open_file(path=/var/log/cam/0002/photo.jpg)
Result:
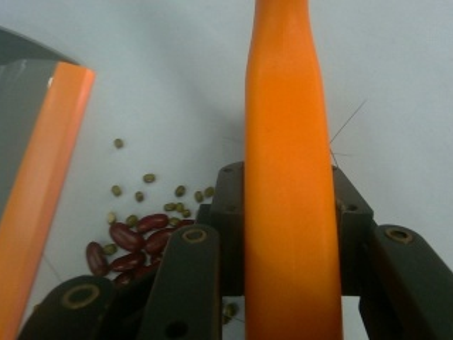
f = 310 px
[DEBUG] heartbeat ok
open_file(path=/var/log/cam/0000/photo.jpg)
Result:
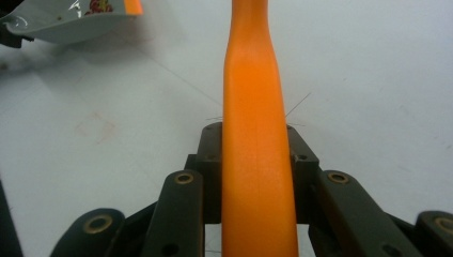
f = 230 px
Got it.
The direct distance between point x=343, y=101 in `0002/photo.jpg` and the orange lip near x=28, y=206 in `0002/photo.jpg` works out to 15.7 cm.
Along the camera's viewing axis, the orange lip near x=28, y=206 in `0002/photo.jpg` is 13.9 cm out.
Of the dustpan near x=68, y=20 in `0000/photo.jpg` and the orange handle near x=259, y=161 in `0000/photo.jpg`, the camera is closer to the orange handle.
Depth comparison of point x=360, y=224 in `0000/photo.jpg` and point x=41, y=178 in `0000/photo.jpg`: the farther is point x=41, y=178 in `0000/photo.jpg`.
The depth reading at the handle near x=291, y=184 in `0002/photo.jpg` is 7.6 cm.
